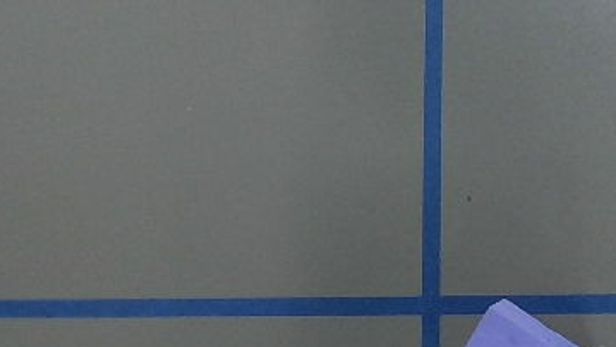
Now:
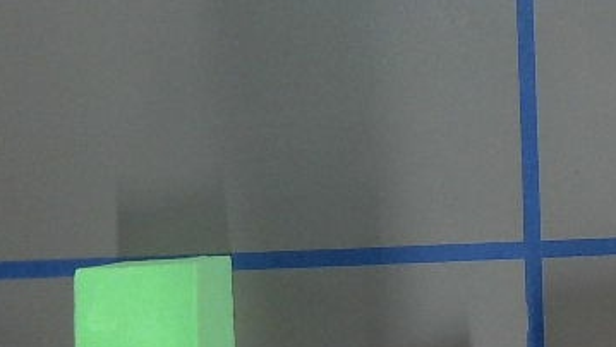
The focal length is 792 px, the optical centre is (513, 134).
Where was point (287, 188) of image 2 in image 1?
out of view
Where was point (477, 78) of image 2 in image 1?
out of view
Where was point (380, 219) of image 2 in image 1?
out of view
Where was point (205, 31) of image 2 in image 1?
out of view
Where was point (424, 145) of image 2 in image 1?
out of view
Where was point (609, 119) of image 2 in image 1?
out of view
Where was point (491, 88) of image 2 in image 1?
out of view
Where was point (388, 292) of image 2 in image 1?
out of view
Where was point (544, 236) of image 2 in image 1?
out of view
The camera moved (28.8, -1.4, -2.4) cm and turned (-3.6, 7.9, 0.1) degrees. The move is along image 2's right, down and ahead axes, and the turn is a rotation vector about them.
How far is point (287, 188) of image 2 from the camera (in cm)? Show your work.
In image 1: out of view, so can't triangulate
Depth ≈ 46.0 cm
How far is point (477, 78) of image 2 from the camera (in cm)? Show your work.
In image 1: out of view, so can't triangulate
Depth ≈ 46.8 cm
